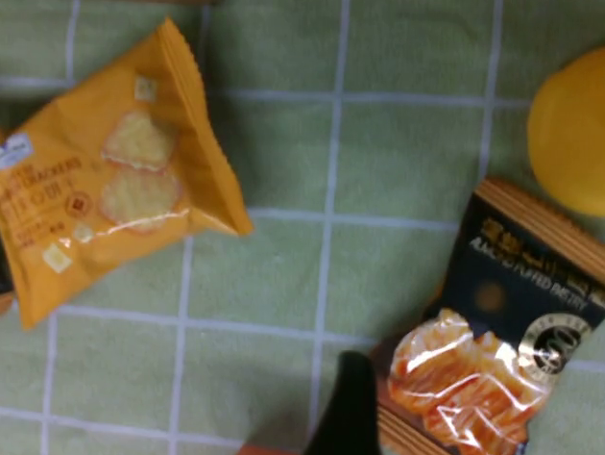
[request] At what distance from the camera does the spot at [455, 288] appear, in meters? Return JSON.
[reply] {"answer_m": 0.170}
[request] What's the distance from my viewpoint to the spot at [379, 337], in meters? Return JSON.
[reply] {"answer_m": 0.191}
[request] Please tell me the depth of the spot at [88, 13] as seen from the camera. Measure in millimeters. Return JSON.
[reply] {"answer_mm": 211}
